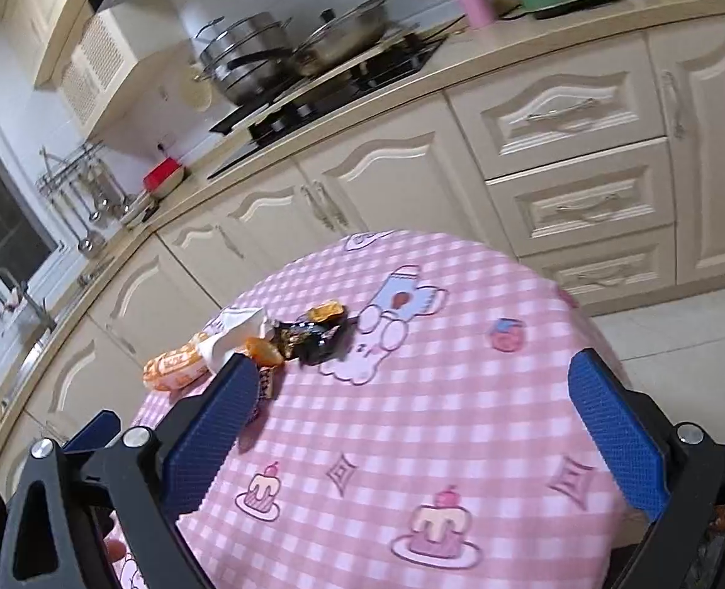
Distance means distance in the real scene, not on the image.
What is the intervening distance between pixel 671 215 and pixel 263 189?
1.019 meters

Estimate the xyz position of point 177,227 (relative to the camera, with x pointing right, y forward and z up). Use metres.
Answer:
(-0.676, 1.284, 0.221)

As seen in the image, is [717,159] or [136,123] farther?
[136,123]

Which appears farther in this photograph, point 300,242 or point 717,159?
point 300,242

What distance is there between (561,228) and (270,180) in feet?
2.398

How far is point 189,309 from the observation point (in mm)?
1462

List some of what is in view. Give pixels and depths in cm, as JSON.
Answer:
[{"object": "orange bag", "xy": [175, 367], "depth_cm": 43.5}, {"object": "dark wrapper", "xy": [314, 342], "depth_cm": 36.6}]

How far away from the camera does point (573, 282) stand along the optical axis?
2.904 ft

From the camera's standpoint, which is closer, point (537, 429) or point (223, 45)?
point (537, 429)

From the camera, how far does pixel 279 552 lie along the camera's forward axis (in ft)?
0.754

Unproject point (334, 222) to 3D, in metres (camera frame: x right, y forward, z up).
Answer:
(-0.074, 0.996, 0.185)

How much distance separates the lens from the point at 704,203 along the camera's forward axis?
0.584 meters

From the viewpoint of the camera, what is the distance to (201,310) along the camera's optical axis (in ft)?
4.958

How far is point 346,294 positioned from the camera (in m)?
0.413

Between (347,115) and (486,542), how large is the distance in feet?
2.566

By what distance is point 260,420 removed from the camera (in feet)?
1.130

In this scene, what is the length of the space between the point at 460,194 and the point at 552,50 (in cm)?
37.2

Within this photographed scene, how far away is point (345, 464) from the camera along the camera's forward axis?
0.261 meters
